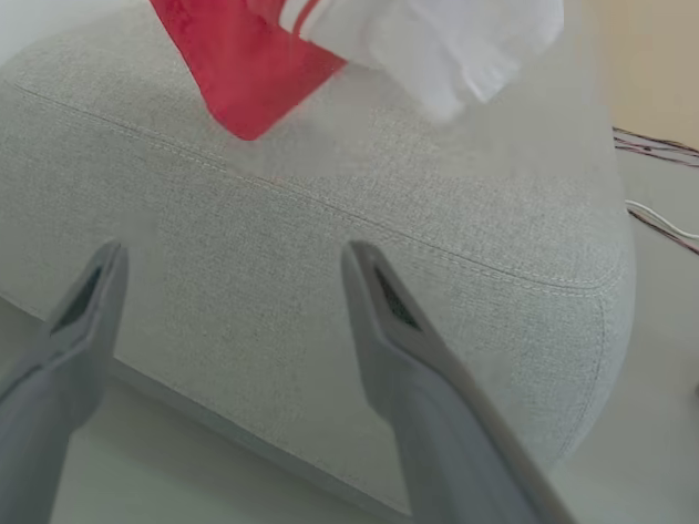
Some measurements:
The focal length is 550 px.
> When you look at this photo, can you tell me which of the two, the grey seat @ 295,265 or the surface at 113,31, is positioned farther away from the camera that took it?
Farther: the surface at 113,31
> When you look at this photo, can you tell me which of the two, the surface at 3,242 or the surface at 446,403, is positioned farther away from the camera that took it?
Farther: the surface at 3,242
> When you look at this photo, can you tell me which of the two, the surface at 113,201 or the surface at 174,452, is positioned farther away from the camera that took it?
Farther: the surface at 174,452
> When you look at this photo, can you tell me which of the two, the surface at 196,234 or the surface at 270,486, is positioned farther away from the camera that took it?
Farther: the surface at 270,486
